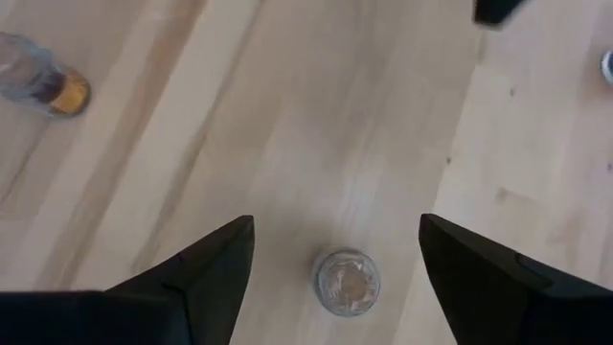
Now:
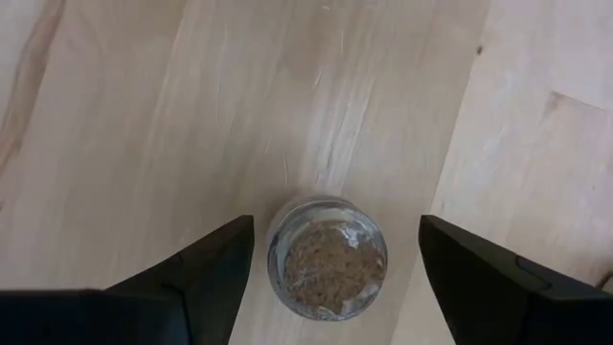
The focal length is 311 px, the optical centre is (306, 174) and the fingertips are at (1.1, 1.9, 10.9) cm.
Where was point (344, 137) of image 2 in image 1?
[360, 211]
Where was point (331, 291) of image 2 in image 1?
[347, 297]
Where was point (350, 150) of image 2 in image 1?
[364, 220]
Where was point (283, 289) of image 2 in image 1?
[323, 297]
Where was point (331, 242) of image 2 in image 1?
[349, 271]
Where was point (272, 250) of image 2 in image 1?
[316, 275]
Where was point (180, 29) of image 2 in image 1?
[267, 143]
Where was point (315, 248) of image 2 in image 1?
[340, 273]
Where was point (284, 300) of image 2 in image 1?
[322, 302]
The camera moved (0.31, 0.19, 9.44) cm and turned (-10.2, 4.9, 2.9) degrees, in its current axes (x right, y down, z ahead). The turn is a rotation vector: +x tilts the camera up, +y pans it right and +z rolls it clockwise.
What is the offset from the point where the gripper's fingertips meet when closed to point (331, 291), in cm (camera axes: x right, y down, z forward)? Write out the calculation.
Same point in image 1: (347, 297)
Lens distortion: small
Without the rotation = (347, 297) rotated by (10.2, -4.9, -2.9) degrees = (323, 234)
Shift in y = 234 - 291 = -57 px
Pixels from centre = 234 - 174 = 60 px
Depth = (focal length * move down - pixels from centre * move ahead) / shift = (311 * 0.19 - 60 * 9.44) / (-57) = (59.09 - 566.4) / (-57) = -507.31 / (-57) = 8.9 cm
Right of the camera = (x - centre x) * depth / focal length = (331 - 306) * 8.9 / 311 = 0.7 cm
Down from the camera = (y - centre y) * depth / focal length = (291 - 174) * 8.9 / 311 = 3.3 cm
Offset = (right, down, depth) - fingertips = (0.7, 3.3, 8.9) - (1.1, 1.9, 10.9) = (-0.4, 1.4, -2.0) cm
Between the fingers? yes
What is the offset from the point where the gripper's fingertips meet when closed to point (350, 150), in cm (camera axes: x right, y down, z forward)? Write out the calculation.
Same point in image 1: (364, 220)
Lens distortion: small, but the point shifts too little to triangulate reliably
Depth ≈ 14.9 cm
Right of the camera = (x - centre x) * depth / focal length = (350 - 306) * 14.9 / 311 = 2.1 cm
Down from the camera = (y - centre y) * depth / focal length = (150 - 174) * 14.9 / 311 = -1.1 cm
Offset = (right, down, depth) - fingertips = (2.1, -1.1, 14.9) - (1.1, 1.9, 10.9) = (1.0, -3.0, 4.0) cm
Between the fingers? no
